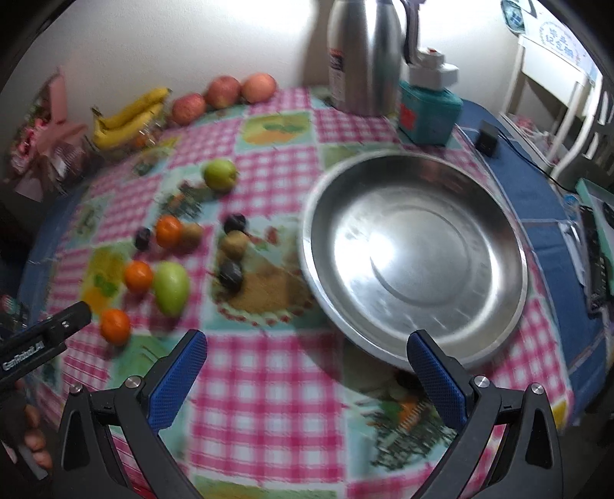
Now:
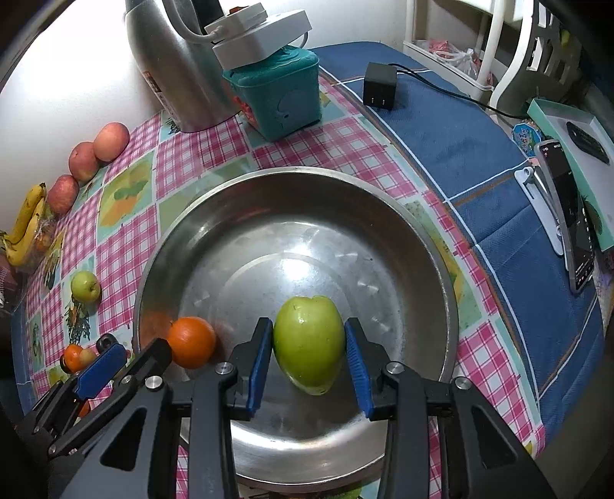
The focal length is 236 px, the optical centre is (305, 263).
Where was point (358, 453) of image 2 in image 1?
[473, 348]
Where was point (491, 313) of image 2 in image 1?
[540, 294]
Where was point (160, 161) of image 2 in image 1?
[318, 120]
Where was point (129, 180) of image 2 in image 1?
[283, 121]
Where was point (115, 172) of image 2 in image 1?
[261, 111]
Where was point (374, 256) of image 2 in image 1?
[481, 230]
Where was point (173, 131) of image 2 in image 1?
[326, 105]
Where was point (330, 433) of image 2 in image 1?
[447, 338]
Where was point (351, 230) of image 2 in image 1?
[469, 211]
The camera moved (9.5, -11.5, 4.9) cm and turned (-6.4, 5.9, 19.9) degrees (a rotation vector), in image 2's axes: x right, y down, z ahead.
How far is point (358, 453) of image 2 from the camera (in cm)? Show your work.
Same point in image 1: (473, 348)
Lens distortion: too large to triangulate
Estimated depth ~ 11.0 cm
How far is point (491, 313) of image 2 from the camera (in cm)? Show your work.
Same point in image 1: (540, 294)
Lens distortion: too large to triangulate
Estimated depth ~ 14.3 cm
